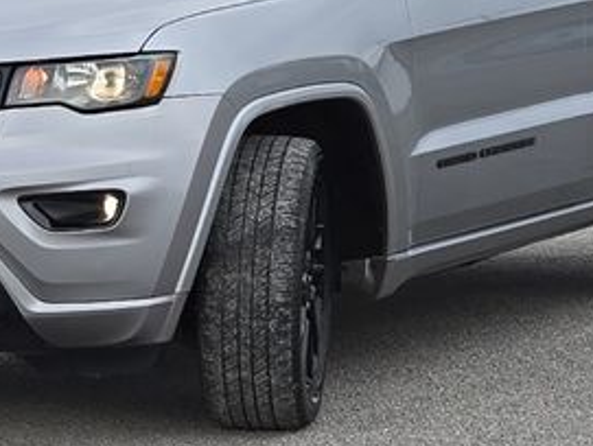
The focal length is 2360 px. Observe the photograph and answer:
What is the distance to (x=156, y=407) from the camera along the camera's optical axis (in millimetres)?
6559

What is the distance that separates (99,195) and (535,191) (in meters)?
2.04

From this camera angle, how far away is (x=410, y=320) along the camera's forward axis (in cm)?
803

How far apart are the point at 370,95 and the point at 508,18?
90 centimetres

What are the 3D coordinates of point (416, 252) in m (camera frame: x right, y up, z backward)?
(0.34, -0.08, -6.75)

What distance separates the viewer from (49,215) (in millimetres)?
5683

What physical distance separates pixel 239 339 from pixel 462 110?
1319 millimetres

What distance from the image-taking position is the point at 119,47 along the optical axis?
5718mm

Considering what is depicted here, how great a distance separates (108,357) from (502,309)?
2638 millimetres

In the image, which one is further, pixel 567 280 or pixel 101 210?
pixel 567 280

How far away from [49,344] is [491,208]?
1788 millimetres

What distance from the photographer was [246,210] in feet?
19.4

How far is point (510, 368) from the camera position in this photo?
23.3 feet

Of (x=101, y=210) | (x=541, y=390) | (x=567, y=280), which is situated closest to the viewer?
(x=101, y=210)

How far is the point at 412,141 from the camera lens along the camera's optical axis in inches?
262

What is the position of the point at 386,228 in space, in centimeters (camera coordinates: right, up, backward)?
(25, -1, -656)

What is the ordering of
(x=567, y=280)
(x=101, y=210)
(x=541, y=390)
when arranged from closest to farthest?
(x=101, y=210) < (x=541, y=390) < (x=567, y=280)

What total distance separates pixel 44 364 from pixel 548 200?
209 centimetres

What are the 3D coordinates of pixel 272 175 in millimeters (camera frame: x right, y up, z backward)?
(-61, 119, -5994)

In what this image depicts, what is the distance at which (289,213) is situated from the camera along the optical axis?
594 cm

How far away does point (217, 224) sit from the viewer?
19.5ft

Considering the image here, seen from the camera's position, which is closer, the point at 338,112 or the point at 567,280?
the point at 338,112
